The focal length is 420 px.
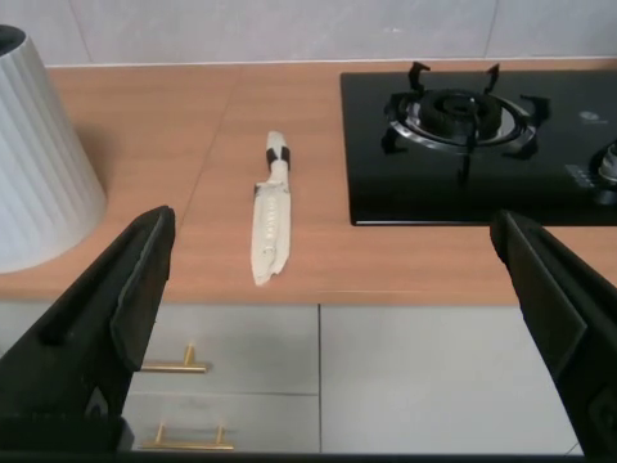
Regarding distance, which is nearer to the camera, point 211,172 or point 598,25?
point 211,172

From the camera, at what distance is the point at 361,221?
46.9 centimetres

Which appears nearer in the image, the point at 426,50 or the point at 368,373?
the point at 368,373

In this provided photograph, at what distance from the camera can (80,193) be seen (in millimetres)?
431

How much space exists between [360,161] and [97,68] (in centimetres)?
57.2

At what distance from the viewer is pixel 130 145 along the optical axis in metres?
0.588

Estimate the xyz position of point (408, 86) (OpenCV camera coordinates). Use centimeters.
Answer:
(16.3, -23.7, 69.0)

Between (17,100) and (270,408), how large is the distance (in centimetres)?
52.0

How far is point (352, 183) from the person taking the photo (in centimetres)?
51.5

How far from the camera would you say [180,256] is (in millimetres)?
439

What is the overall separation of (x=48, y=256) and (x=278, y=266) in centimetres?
23.2

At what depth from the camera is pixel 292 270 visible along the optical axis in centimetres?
42.4

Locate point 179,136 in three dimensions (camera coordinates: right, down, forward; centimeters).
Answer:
(-18.6, -13.6, 60.3)

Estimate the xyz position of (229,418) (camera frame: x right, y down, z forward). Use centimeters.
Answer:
(-12.9, 30.6, 68.6)

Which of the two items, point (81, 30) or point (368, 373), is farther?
point (81, 30)

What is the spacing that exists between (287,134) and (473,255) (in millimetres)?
309

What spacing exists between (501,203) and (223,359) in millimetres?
386

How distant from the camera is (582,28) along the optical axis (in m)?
0.781

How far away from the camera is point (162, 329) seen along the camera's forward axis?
0.470 m

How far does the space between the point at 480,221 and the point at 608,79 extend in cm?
47.7

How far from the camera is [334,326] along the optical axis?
1.515 ft
